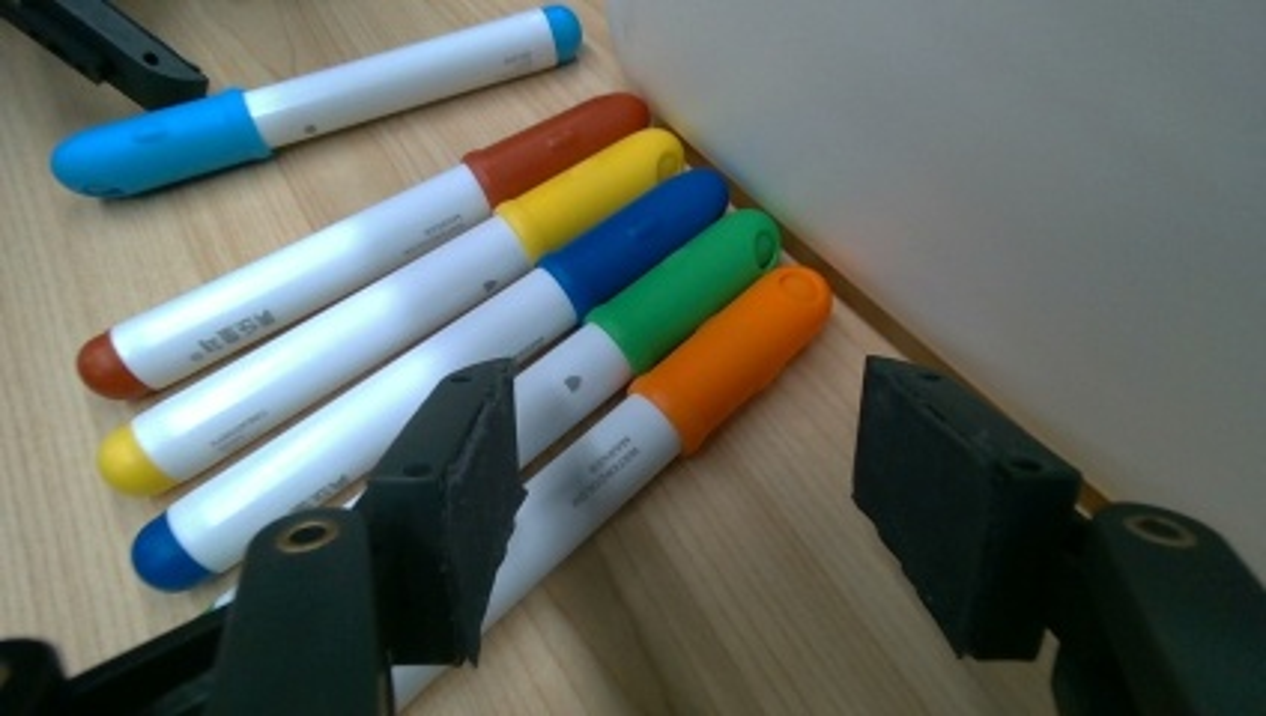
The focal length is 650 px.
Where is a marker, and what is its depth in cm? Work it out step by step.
Position in the image: (168, 144)
Endpoints: (57, 176), (581, 32)
Size in the image = √((581 − 57)² + (176 − 32)²) = 543 px
True size ≈ 13.4 cm
Distance = focal length × true size / size in the image = 650 × 13.4 / 543 = 16.0 cm
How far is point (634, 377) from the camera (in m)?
0.128
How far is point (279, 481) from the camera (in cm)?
11.6
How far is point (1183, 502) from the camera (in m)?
0.096
